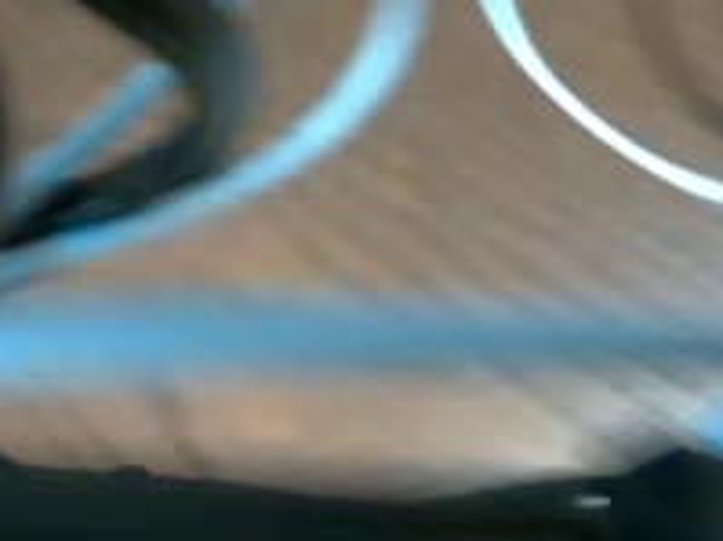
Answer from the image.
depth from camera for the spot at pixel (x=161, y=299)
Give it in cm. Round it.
Roughly 33 centimeters from the viewpoint.

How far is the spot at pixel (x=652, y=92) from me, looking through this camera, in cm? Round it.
I'd say 23 centimeters.

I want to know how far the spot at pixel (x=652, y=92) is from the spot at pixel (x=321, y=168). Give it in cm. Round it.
About 9 centimeters.

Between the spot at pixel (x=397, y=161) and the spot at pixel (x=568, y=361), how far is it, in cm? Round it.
Roughly 6 centimeters.

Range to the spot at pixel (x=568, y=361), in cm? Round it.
Around 24 centimeters.

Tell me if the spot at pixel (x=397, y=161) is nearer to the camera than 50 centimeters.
yes

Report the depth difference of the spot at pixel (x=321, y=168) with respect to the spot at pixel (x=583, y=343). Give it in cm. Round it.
The spot at pixel (x=321, y=168) is 5 centimeters farther back.

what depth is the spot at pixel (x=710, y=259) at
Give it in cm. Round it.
The camera is 22 centimeters from the spot at pixel (x=710, y=259).

